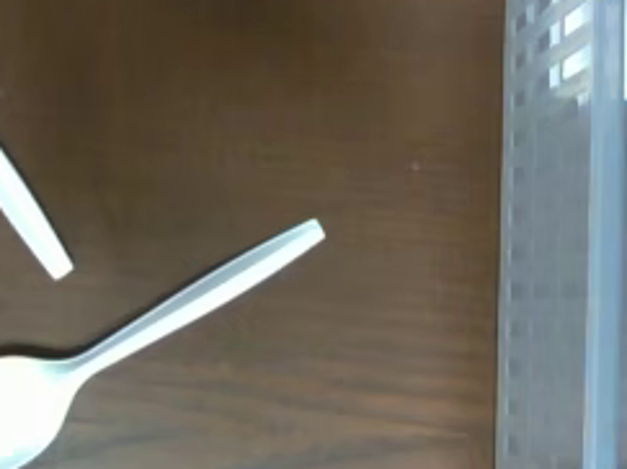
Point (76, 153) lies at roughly 292 millimetres from the camera.
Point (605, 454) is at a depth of 229 millimetres.
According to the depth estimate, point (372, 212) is 313 millimetres from the camera.
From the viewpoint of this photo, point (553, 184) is 276 millimetres away.
